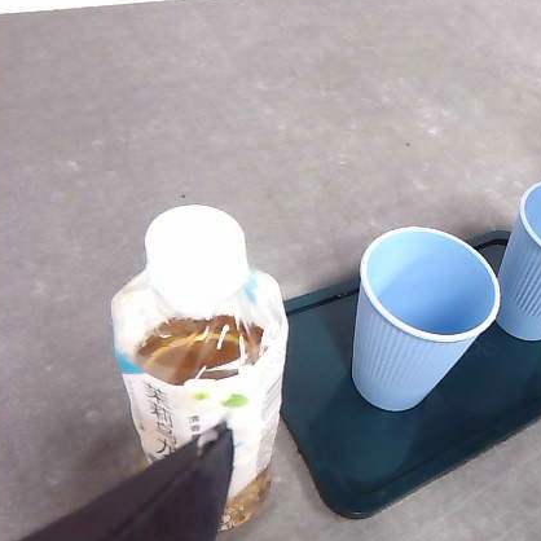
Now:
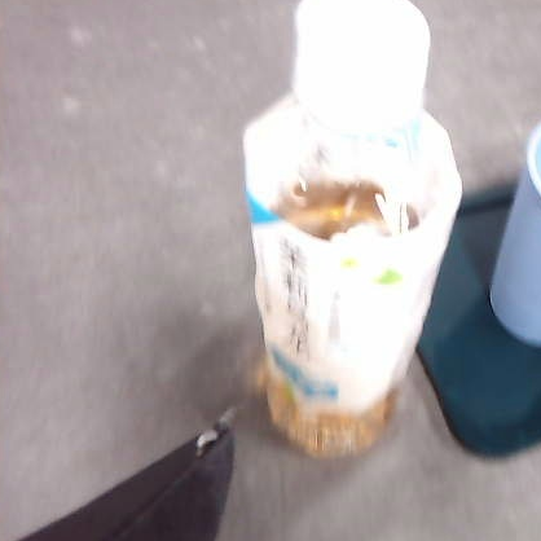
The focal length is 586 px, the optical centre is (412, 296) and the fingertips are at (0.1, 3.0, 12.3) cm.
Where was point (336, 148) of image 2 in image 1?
[184, 314]
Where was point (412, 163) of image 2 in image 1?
[247, 312]
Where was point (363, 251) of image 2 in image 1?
[211, 387]
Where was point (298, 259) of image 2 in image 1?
[161, 398]
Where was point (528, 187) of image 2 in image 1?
[363, 296]
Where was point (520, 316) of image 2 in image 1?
[376, 393]
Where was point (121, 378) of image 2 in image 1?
[12, 489]
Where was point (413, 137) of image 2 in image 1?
[247, 292]
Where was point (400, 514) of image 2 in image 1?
out of view
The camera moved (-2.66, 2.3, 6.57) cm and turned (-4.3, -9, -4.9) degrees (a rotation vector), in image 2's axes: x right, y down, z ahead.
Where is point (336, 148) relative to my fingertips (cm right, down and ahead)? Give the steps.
Match in image 1: (184, 314)
Lens distortion: small
Without the rotation = (184, 314) rotated by (4.3, 9, 4.9) degrees = (285, 255)
Shift in y = 255 − 148 = 107 px
Pixels from centre = 255 − 296 = -41 px
Depth = (focal length × move down − pixels from centre × move ahead) / shift = (586 × 2.3 − (-41) × 6.57) / 107 = (1347.8 − (-269.37)) / 107 = 1617.17 / 107 = 15.1 cm
Right of the camera = (x − centre x) × depth / focal length = (336 − 412) × 15.1 / 586 = -2.0 cm
Down from the camera = (y − centre y) × depth / focal length = (148 − 296) × 15.1 / 586 = -3.8 cm
Offset = (right, down, depth) − fingertips = (-2.0, -3.8, 15.1) − (0.1, 3.0, 12.3) = (-2.1, -6.8, 2.8) cm
Would the fingertips close on that exact spot? no
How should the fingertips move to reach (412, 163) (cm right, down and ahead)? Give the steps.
Match in image 1: (247, 312)
Lens distortion: small
Without the rotation = (247, 312) rotated by (4.3, 9, 4.9) degrees = (344, 258)
Shift in y = 258 − 163 = 95 px
Pixels from centre = 258 − 296 = -38 px
Depth = (focal length × move down − pixels from centre × move ahead) / shift = (586 × 2.3 − (-38) × 6.57) / 95 = (1347.8 − (-249.66)) / 95 = 1597.46 / 95 = 16.8 cm
Right of the camera = (x − centre x) × depth / focal length = (412 − 412) × 16.8 / 586 = 0.0 cm
Down from the camera = (y − centre y) × depth / focal length = (163 − 296) × 16.8 / 586 = -3.8 cm
Offset = (right, down, depth) − fingertips = (0.0, -3.8, 16.8) − (0.1, 3.0, 12.3) = (-0.1, -6.8, 4.5) cm
Would the fingertips close on that exact spot? no
